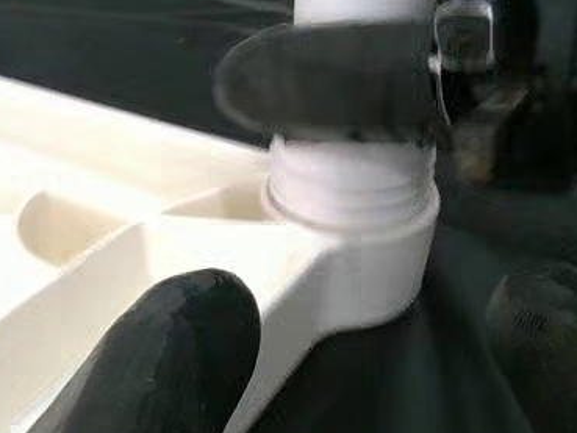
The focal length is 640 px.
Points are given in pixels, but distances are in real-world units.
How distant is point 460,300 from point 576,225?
70 millimetres

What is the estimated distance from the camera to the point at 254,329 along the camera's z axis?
10.2 centimetres

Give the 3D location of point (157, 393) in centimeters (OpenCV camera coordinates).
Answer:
(-1.4, 1.8, 6.6)

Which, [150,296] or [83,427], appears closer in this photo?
[83,427]

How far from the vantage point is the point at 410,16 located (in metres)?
0.16

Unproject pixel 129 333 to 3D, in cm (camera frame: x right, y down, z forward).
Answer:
(-1.9, 1.4, 7.5)

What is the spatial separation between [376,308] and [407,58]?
0.08m

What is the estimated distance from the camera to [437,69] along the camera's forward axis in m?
0.14

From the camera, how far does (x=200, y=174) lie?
0.724 ft

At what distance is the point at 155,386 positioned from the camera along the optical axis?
0.07m

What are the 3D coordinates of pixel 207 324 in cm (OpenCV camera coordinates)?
(-1.1, 1.4, 8.3)

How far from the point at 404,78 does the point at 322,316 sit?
0.07 metres

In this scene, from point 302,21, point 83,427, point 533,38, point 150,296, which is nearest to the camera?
point 83,427

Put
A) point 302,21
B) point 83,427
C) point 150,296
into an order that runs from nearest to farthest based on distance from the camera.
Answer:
1. point 83,427
2. point 150,296
3. point 302,21

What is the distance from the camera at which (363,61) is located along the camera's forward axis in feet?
0.49

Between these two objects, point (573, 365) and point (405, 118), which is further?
point (405, 118)

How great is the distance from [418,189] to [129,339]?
0.12 meters

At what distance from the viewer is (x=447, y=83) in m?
0.14

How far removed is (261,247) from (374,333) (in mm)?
42

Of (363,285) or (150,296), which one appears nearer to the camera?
(150,296)

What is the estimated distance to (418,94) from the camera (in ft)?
0.47

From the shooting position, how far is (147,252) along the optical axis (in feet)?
0.65

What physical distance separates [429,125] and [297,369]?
7.5 centimetres
